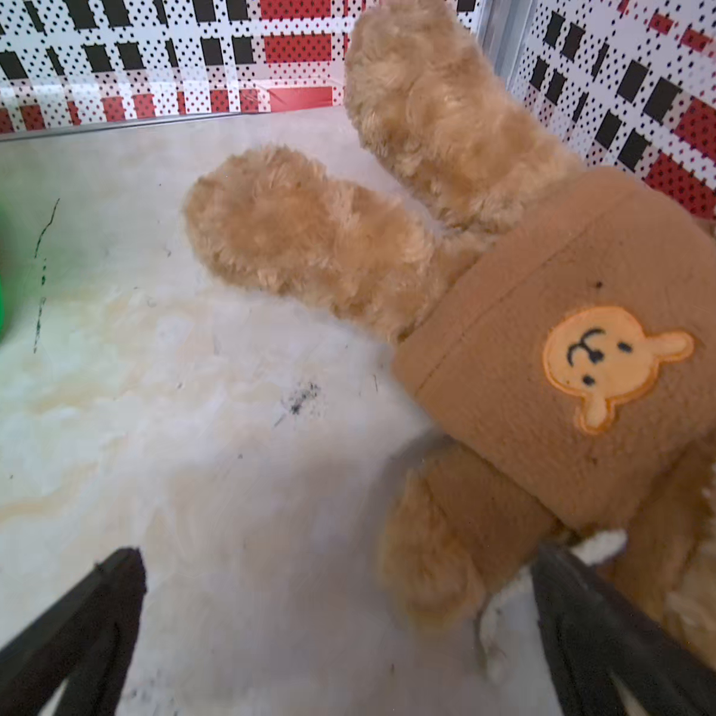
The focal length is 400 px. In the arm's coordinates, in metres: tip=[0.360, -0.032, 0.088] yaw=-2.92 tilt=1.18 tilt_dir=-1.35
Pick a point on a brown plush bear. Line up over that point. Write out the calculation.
Brown plush bear: pixel (592, 346)
Where the gripper would land: (331, 640)
Gap right in the picture ≈ 0.089 m
Gap up in the picture ≈ 0.069 m
Picture right, in the arm's axes = (cos(yaw), sin(yaw)) = (cos(-2.92), sin(-2.92)) = (-0.976, -0.220)
Picture up, in the arm's axes = (-sin(yaw), cos(yaw)) = (0.220, -0.976)
Move = gap right × picture right + gap up × picture up = 0.089 × (-0.976, -0.220) + 0.069 × (0.220, -0.976) = (-0.072, -0.087) m
New position = tip + move = (0.360, -0.032) + (-0.072, -0.087) = (0.288, -0.119) m
Length of the move = √((-0.072)² + (-0.087)²) = 0.113 m
Lined up already (within 0.02 m)? 0.113 ≥ 0.02, so no
